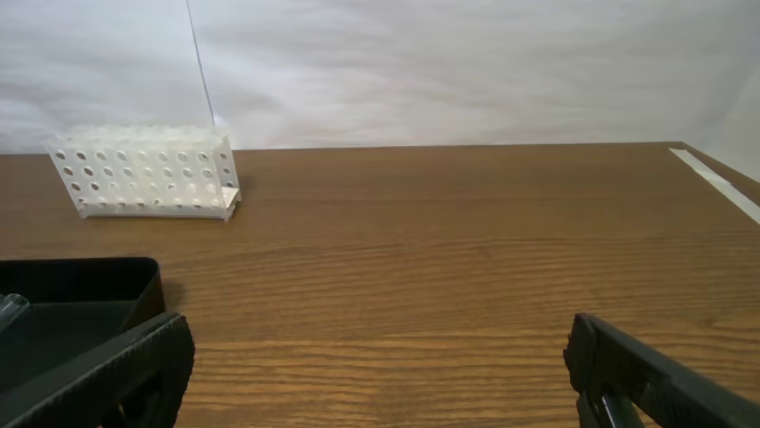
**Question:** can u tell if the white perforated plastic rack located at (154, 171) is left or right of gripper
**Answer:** Left

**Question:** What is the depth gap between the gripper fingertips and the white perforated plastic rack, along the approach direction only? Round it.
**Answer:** Approximately 30 cm

